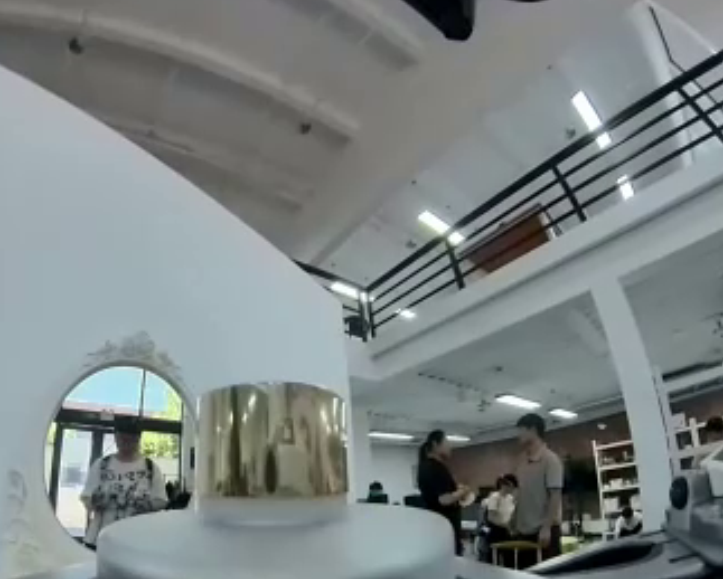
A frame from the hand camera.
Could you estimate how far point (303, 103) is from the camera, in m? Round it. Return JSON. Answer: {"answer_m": 4.5}
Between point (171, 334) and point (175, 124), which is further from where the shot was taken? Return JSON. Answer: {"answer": "point (175, 124)"}
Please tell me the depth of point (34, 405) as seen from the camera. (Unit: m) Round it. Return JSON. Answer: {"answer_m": 0.6}
